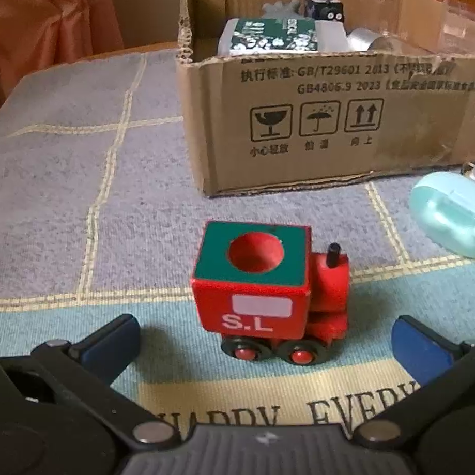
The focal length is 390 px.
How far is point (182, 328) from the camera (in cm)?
15.2
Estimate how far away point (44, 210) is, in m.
0.20
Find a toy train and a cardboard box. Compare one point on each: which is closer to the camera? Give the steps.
Toy train: at (269, 294), depth ≈ 11.1 cm
Cardboard box: at (266, 122), depth ≈ 17.7 cm
Compare the depths: 11.1 < 17.7
Closer to the camera: toy train
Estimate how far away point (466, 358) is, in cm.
8.2
